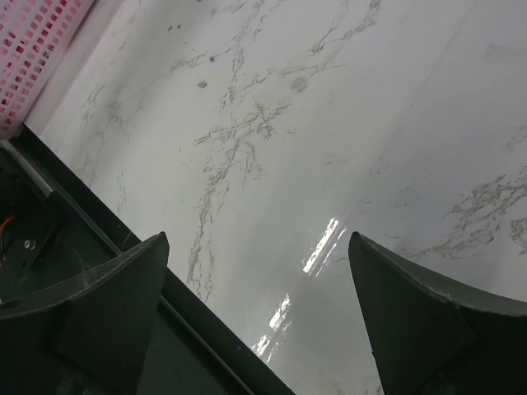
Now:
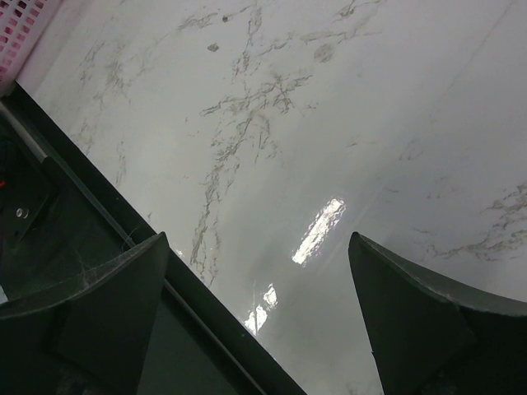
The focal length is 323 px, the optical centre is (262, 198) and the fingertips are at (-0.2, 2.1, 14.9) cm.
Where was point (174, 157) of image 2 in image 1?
[170, 184]
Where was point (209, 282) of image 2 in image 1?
[205, 298]
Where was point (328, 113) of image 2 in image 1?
[306, 136]
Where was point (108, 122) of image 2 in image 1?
[109, 156]
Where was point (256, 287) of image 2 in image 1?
[249, 300]
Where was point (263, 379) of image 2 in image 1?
[260, 388]
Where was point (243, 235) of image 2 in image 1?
[235, 252]
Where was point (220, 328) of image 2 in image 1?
[217, 342]
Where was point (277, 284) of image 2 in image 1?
[269, 296]
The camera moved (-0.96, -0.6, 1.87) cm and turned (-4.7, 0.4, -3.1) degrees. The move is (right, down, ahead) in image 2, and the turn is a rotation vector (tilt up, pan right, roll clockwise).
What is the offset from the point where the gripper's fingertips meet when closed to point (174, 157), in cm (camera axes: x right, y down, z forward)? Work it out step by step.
Same point in image 1: (170, 184)
Lens distortion: small
With the camera's turn undone = (170, 184) rotated by (4.7, -0.4, 3.1) degrees = (168, 152)
Disparity in x = 168 − 174 = -6 px, too small to triangulate
Depth ≈ 24.5 cm
Right of the camera = (x − centre x) × depth ÷ focal length = (174 − 262) × 24.5 ÷ 323 = -6.7 cm
Down from the camera = (y − centre y) × depth ÷ focal length = (157 − 198) × 24.5 ÷ 323 = -3.1 cm
From the fingertips = (right, down, depth) − fingertips = (-6.7, -3.1, 24.5) − (-0.2, 2.1, 14.9) = (-6.5, -5.2, 9.6) cm
Between the fingers? no
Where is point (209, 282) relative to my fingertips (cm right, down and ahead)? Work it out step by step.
Same point in image 1: (205, 298)
Lens distortion: small
With the camera's turn undone = (205, 298) rotated by (4.7, -0.4, 3.1) degrees = (199, 267)
Disparity in y = 267 − 282 = -15 px
Pixels from centre = 267 − 198 = 69 px
Depth = (focal length × move down − pixels from centre × move ahead) ÷ disparity = (323 × (-0.6) − 69 × 1.87) ÷ (-15) = (-193.8 − 129.03) ÷ (-15) = -322.83 ÷ (-15) = 21.5 cm
Right of the camera = (x − centre x) × depth ÷ focal length = (209 − 262) × 21.5 ÷ 323 = -3.5 cm
Down from the camera = (y − centre y) × depth ÷ focal length = (282 − 198) × 21.5 ÷ 323 = 5.6 cm
From the fingertips = (right, down, depth) − fingertips = (-3.5, 5.6, 21.5) − (-0.2, 2.1, 14.9) = (-3.3, 3.5, 6.6) cm
Between the fingers? no
